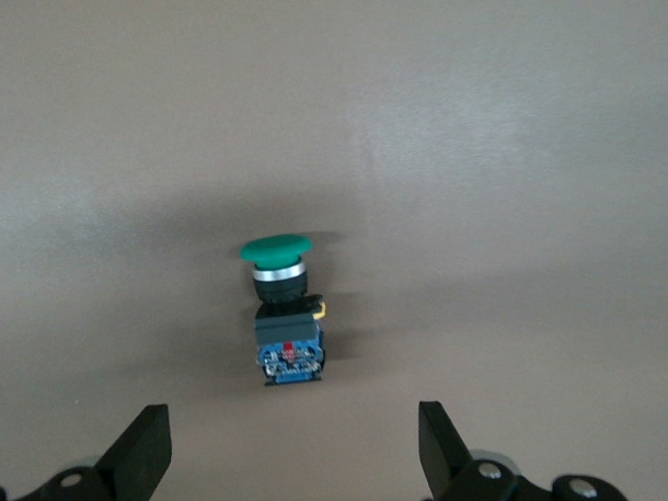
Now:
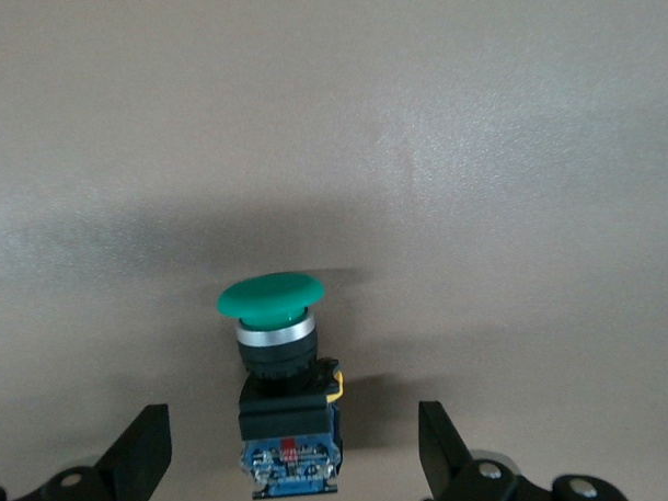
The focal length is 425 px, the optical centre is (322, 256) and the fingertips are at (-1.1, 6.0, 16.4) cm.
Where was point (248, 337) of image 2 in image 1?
[259, 274]
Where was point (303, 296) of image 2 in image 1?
[298, 247]
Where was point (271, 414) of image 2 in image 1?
[276, 327]
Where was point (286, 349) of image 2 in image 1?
[286, 282]
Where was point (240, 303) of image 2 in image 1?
[256, 251]
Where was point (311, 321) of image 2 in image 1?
[303, 265]
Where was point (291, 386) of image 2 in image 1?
[290, 308]
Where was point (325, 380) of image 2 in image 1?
[313, 306]
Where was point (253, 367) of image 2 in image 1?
[264, 295]
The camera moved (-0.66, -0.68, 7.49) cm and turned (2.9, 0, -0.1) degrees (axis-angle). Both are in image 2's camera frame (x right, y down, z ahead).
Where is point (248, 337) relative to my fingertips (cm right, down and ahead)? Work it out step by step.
Match in image 1: (259, 274)
Lens distortion: small
Corrected for the turn = (259, 274) rotated by (-2.9, 0, 0.1) degrees = (259, 296)
Shift in y = 296 - 337 = -41 px
Pixels from centre = 296 - 256 = 40 px
Depth = (focal length × move down - pixels from centre × move ahead) / shift = (425 × (-0.68) - 40 × 7.49) / (-41) = (-289 - 299.6) / (-41) = -588.6 / (-41) = 14.4 cm
Right of the camera = (x - centre x) × depth / focal length = (248 - 322) × 14.4 / 425 = -2.5 cm
Down from the camera = (y - centre y) × depth / focal length = (337 - 256) × 14.4 / 425 = 2.7 cm
Offset = (right, down, depth) - fingertips = (-2.5, 2.7, 14.4) - (-1.1, 6.0, 16.4) = (-1.4, -3.3, -2.0) cm
Between the fingers? no
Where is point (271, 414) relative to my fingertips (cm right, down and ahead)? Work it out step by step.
Match in image 1: (276, 327)
Lens distortion: small
Corrected for the turn = (276, 327) rotated by (-2.9, 0, 0.1) degrees = (275, 349)
Shift in y = 349 - 414 = -65 px
Pixels from centre = 349 - 256 = 93 px
Depth = (focal length × move down - pixels from centre × move ahead) / shift = (425 × (-0.68) - 93 × 7.49) / (-65) = (-289 - 696.57) / (-65) = -985.57 / (-65) = 15.2 cm
Right of the camera = (x - centre x) × depth / focal length = (271 - 322) × 15.2 / 425 = -1.8 cm
Down from the camera = (y - centre y) × depth / focal length = (414 - 256) × 15.2 / 425 = 5.7 cm
Offset = (right, down, depth) - fingertips = (-1.8, 5.7, 15.2) - (-1.1, 6.0, 16.4) = (-0.7, -0.3, -1.2) cm
Between the fingers? yes
